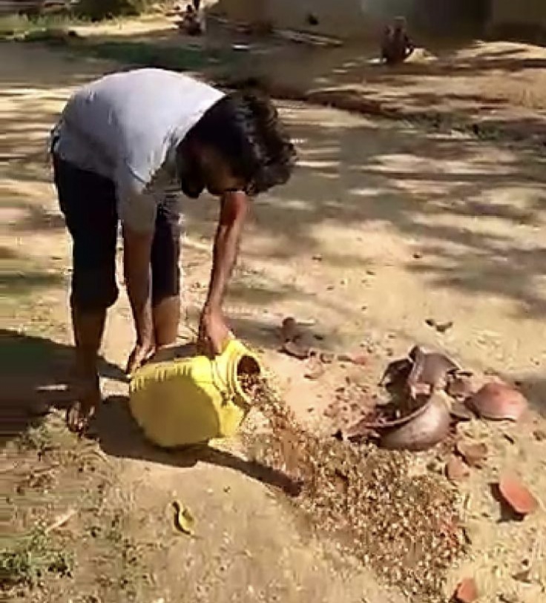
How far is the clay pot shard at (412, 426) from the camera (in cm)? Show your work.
Edge pixels: (381, 445), (449, 403)
Actual span ≈ 23.9 cm
Span in the image = √((449 - 381)² + (445 - 403)²) = 80 px
Focal length ≈ 1230 px
Distance = focal length · actual span / span in the image = 1230 · 23.9 / 80 = 367.5 cm
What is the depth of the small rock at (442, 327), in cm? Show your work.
Edge pixels: (432, 326), (452, 326)
Actual span ≈ 7.5 cm
Span in the image = 452 - 432 = 20 px
Distance = focal length · actual span / span in the image = 1230 · 7.5 / 20 = 461.2 cm
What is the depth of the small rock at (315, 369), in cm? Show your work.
Edge pixels: (319, 360), (310, 380)
Actual span ≈ 7.2 cm
Span in the image = √((319 - 310)² + (380 - 360)²) = 22 px
Distance = focal length · actual span / span in the image = 1230 · 7.2 / 22 = 402.5 cm
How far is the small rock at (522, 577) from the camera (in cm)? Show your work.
Edge pixels: (512, 577), (530, 577)
Actual span ≈ 4.7 cm
Span in the image = 530 - 512 = 18 px
Distance = focal length · actual span / span in the image = 1230 · 4.7 / 18 = 321.2 cm
